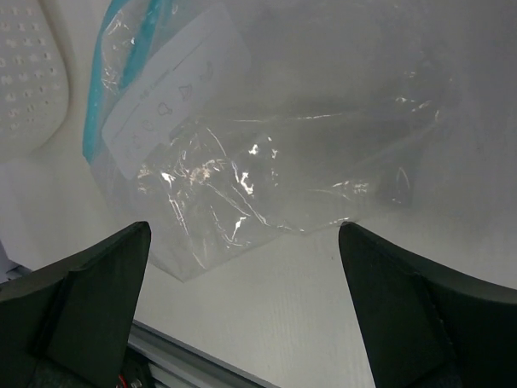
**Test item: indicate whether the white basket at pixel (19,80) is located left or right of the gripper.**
Left, that's it.

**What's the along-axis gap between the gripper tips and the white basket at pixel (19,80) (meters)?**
Roughly 0.127 m.

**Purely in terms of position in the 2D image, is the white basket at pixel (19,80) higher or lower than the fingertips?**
The white basket at pixel (19,80) is higher in the 2D image.

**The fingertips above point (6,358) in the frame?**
Yes.

